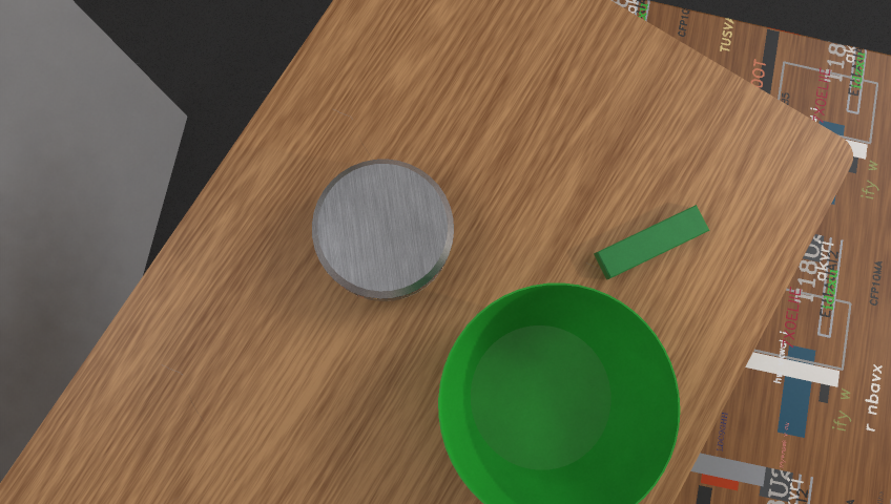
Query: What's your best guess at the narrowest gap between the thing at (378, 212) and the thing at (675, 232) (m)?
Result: 0.093
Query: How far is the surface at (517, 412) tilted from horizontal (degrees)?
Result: 0
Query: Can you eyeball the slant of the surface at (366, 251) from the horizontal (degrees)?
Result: 0
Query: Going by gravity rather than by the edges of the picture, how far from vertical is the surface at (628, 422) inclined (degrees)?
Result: 32
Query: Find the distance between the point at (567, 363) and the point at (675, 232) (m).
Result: 0.110
